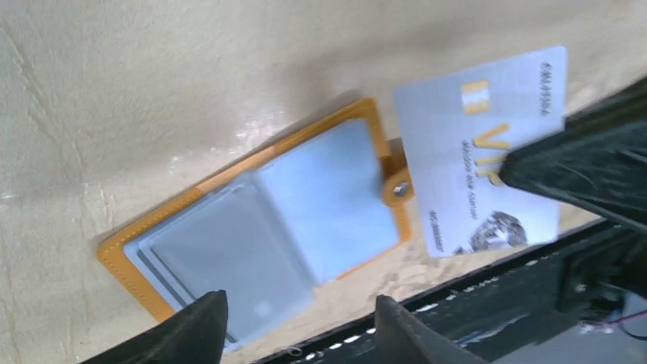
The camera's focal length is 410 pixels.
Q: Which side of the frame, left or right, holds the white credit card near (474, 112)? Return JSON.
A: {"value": "right"}
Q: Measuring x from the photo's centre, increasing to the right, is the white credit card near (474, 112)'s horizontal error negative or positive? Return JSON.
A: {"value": "positive"}
